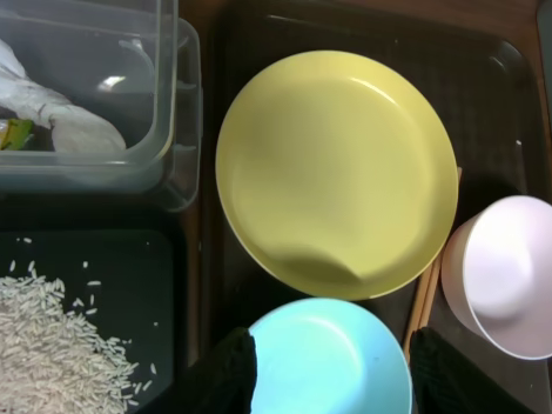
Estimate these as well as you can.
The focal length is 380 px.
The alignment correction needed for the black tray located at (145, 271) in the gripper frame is 12 cm to the left and 7 cm down.
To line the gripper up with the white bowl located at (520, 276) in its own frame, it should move 16 cm to the right and 12 cm down.
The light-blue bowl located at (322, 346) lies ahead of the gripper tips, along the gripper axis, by 13 cm.
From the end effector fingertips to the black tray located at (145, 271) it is 19 cm.
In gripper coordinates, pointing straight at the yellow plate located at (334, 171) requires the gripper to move down.
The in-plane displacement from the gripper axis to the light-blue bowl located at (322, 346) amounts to 1 cm to the left and 13 cm down.
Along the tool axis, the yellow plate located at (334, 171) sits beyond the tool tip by 21 cm.
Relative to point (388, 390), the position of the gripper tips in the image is higher.
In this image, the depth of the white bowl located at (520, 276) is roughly 33 cm.
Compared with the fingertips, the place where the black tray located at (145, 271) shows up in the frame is higher.
